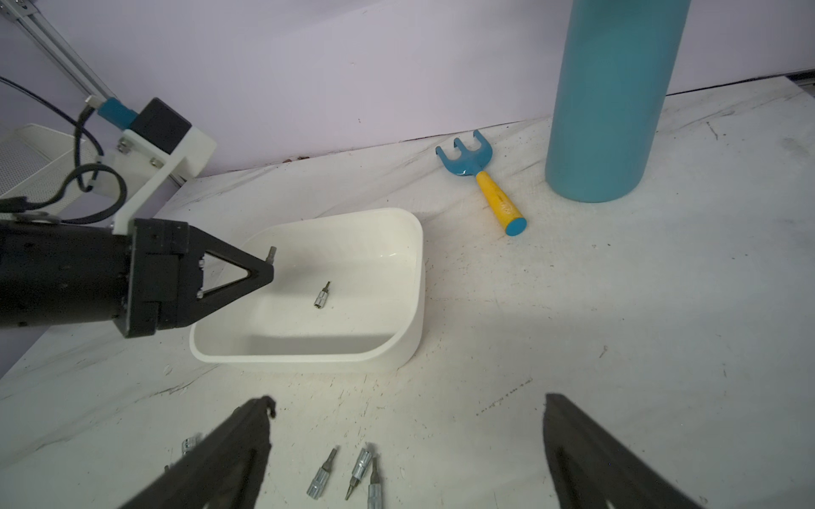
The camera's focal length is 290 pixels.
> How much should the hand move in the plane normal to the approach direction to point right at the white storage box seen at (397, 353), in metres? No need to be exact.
0.01 to the left; 0.09 down
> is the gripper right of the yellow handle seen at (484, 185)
nope
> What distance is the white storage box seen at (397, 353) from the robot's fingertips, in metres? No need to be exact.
0.15
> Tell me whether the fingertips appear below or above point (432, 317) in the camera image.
below
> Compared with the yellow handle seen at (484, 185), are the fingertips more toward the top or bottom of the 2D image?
bottom
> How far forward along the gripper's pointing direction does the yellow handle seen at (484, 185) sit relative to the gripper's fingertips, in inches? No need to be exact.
12
